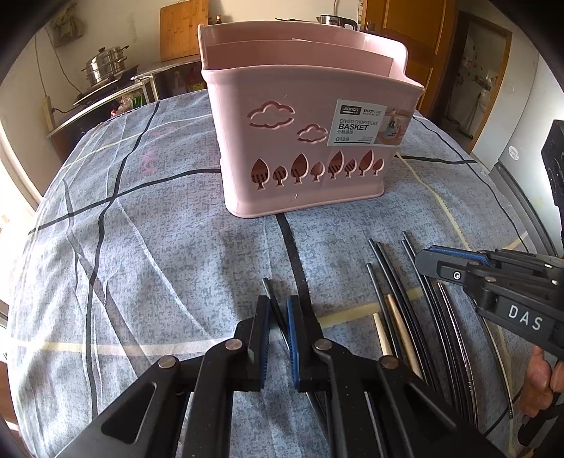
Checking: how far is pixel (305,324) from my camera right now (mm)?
Approx. 94 millimeters

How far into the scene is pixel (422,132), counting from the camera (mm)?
Approx. 275 millimeters

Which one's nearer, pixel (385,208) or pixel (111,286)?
Pixel (111,286)

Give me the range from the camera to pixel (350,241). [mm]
Approx. 151 millimeters

